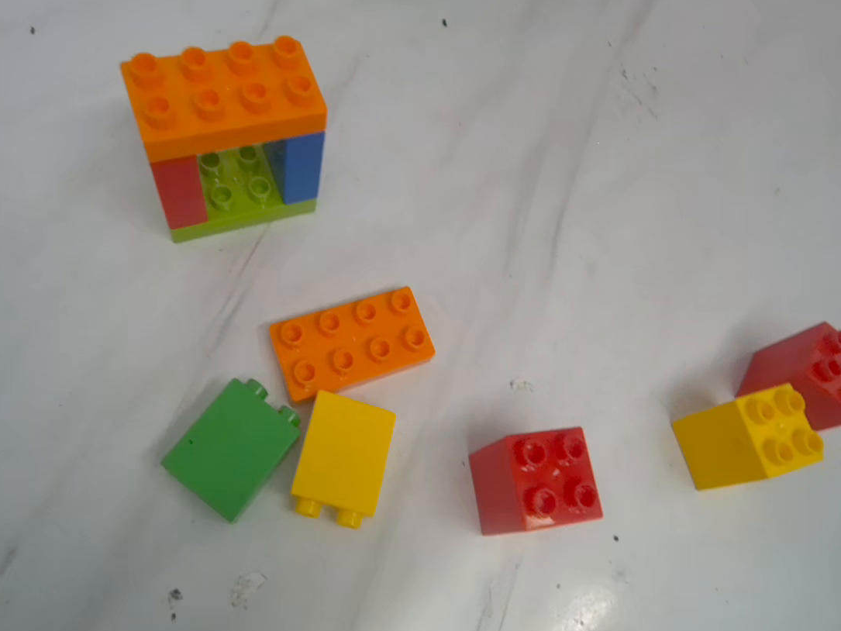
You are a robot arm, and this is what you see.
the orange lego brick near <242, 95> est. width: 33 mm
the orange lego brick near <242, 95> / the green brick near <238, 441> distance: 111 mm
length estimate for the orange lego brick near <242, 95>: 61 mm
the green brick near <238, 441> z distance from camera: 187 mm
